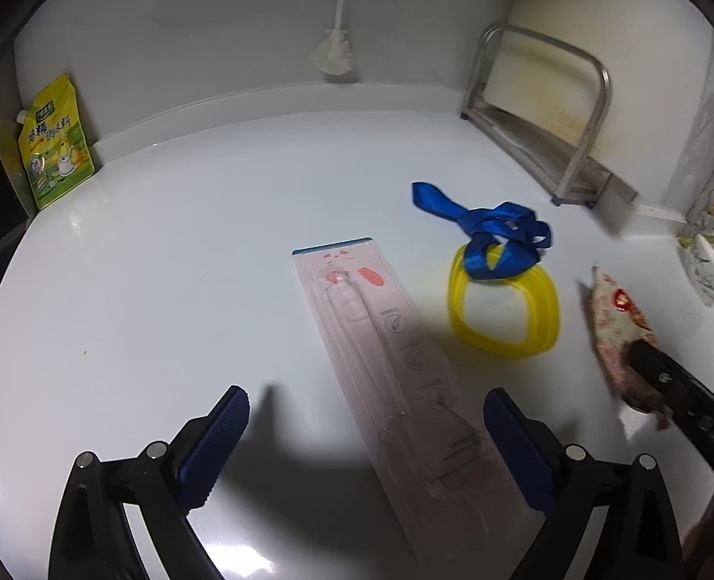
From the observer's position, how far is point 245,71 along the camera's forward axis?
267mm

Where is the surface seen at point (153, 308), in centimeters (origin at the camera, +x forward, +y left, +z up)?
(14.9, 12.5, -0.9)

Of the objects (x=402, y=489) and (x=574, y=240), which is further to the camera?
(x=574, y=240)

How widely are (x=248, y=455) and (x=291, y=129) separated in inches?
12.47

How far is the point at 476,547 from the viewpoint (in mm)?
85

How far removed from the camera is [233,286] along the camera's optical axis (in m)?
0.162

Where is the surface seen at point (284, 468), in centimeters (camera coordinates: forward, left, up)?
(10.7, 3.2, -7.6)

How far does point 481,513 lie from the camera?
3.76 inches

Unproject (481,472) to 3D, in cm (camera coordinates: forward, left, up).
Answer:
(10.8, -5.7, -8.3)

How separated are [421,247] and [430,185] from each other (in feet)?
0.192

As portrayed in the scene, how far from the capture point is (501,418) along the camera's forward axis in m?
0.086

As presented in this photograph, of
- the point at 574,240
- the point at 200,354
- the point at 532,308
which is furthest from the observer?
the point at 574,240

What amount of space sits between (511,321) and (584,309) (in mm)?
74

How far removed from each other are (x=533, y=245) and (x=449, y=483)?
152 mm

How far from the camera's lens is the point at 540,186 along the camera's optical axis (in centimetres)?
26.6

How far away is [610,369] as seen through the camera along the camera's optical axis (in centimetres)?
13.1

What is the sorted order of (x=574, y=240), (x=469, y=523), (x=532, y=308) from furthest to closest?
1. (x=574, y=240)
2. (x=532, y=308)
3. (x=469, y=523)

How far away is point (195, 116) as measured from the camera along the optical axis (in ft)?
0.938

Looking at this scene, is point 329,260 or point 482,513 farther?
point 329,260

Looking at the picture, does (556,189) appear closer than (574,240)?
No

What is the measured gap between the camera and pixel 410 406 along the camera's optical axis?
127 millimetres

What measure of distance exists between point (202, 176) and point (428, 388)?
0.256 meters

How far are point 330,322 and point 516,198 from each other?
0.705 ft
